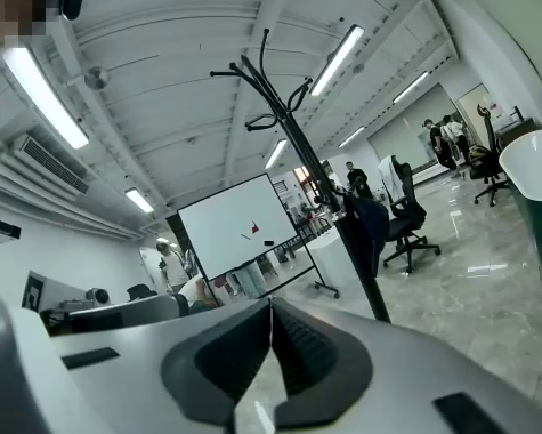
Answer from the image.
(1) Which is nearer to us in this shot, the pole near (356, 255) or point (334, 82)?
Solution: the pole near (356, 255)
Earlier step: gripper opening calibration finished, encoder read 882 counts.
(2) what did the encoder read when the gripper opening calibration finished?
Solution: The encoder read 882 counts.
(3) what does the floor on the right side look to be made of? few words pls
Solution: Shiny stone or tile
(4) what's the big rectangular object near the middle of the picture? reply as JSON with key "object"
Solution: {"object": "whiteboard"}
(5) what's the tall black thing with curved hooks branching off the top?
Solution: It's a coat stand.
